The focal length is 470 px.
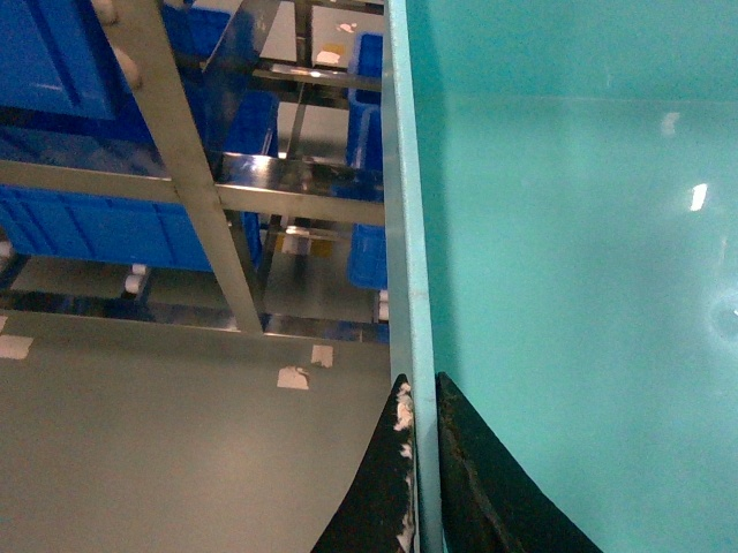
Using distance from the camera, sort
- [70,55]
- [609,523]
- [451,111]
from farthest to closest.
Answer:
[70,55]
[451,111]
[609,523]

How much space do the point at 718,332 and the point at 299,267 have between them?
0.975m

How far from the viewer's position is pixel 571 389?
18.4 cm

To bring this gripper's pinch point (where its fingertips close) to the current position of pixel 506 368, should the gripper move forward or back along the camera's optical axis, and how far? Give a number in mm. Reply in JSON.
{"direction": "forward", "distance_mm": 82}

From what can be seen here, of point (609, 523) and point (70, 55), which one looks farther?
point (70, 55)

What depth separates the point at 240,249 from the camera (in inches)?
20.89

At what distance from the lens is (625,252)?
20.4 centimetres

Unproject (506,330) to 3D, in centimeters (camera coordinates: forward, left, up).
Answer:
(18.7, -5.2, -1.7)

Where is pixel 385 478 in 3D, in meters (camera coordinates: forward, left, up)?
(0.069, -0.001, -0.028)

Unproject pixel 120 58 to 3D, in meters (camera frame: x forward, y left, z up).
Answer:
(0.294, 0.162, 0.146)

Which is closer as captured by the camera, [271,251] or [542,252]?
[542,252]

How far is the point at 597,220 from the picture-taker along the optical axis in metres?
0.207

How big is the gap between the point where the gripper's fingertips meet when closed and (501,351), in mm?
93

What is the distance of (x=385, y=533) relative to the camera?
0.061 meters

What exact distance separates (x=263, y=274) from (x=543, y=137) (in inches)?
27.24

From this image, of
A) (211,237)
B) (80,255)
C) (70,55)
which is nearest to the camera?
(70,55)

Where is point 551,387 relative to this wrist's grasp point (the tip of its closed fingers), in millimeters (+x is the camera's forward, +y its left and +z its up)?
(83, -60, -17)

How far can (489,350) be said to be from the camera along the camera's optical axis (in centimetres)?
18.4

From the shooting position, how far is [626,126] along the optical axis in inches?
8.62

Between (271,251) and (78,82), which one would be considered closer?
(78,82)

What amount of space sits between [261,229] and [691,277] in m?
0.732

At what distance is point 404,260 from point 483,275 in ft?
0.349

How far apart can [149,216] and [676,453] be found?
70.9 centimetres

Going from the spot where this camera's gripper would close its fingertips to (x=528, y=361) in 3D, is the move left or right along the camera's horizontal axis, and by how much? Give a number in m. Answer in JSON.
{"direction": "right", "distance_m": 0.052}

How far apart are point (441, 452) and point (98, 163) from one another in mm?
428

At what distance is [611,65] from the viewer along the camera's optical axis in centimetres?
20.4

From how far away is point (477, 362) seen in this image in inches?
7.15
